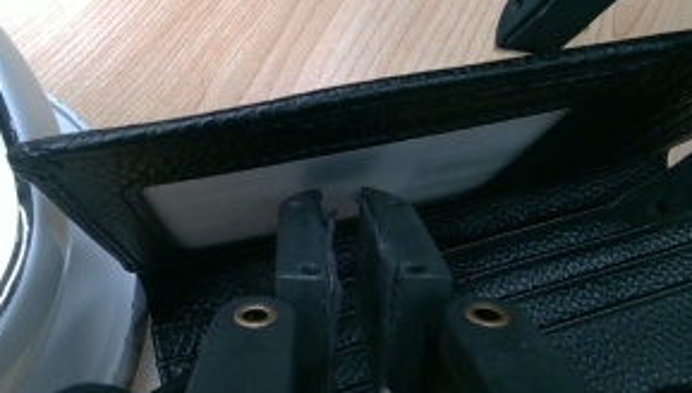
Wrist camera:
(1) Work out how far the spot at column 415, row 264 is from the camera's viewpoint.
Solution: 7.8 cm
(2) Which one is more in the foreground, the spot at column 415, row 25 or the spot at column 164, row 140?
Solution: The spot at column 164, row 140
(3) Assess if the spot at column 647, row 3 is at a larger distance from the camera than the spot at column 87, row 216. (Y/N)
Solution: Y
(4) Calculate the distance from the spot at column 87, row 216 to the spot at column 647, row 3.
Solution: 24.8 cm
(5) Is it the case that the spot at column 654, row 97 lies farther from the camera than the spot at column 393, row 298? (Y/N)
Solution: Y
(6) how far is it the spot at column 164, row 140 to the spot at column 654, row 97
Solution: 9.1 cm
(7) The spot at column 415, row 25 to the spot at column 415, row 264, how far?
Solution: 16.5 cm
